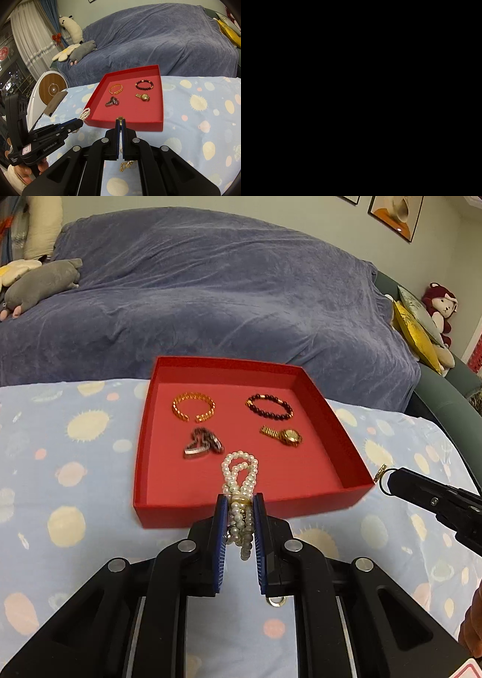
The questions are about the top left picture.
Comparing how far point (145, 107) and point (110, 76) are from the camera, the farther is point (110, 76).
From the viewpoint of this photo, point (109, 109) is 0.314 m away.
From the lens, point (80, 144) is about 0.247 m away.
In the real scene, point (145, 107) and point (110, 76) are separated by 0.228 m, point to point.
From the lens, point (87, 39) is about 1.290 m away.
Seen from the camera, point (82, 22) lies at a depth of 1.245 m.
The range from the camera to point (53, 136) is 0.103 m.
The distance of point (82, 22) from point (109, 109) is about 1.909 m.
